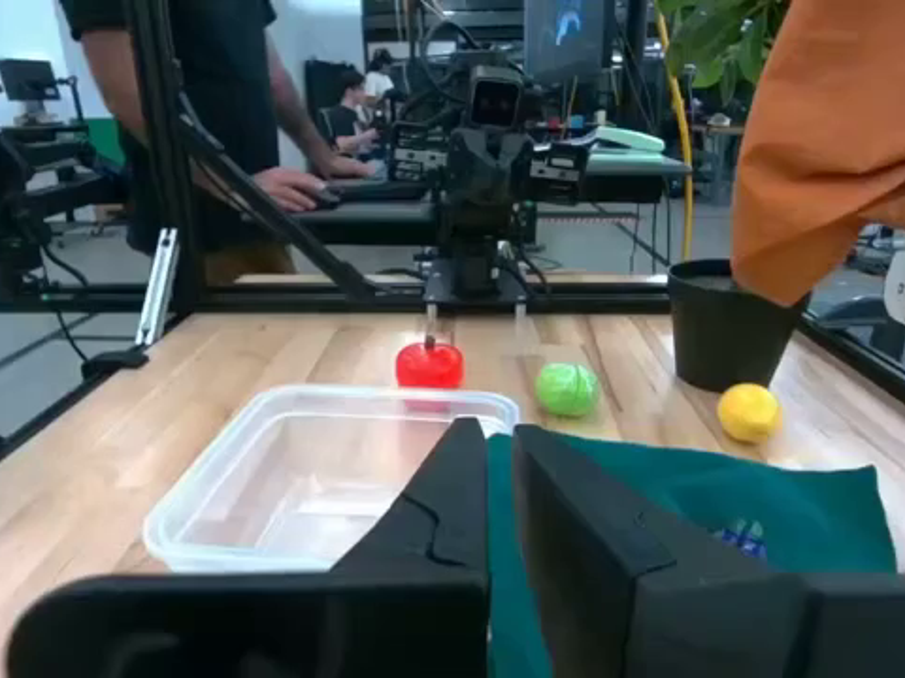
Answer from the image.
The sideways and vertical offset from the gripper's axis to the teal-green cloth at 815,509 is 8.9in right and 6.7in down.
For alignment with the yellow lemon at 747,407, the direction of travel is right.
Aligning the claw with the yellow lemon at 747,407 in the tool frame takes 8.8in right and 5.8in down.
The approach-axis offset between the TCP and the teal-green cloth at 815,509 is 8.7in.
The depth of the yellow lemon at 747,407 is 17.8in.
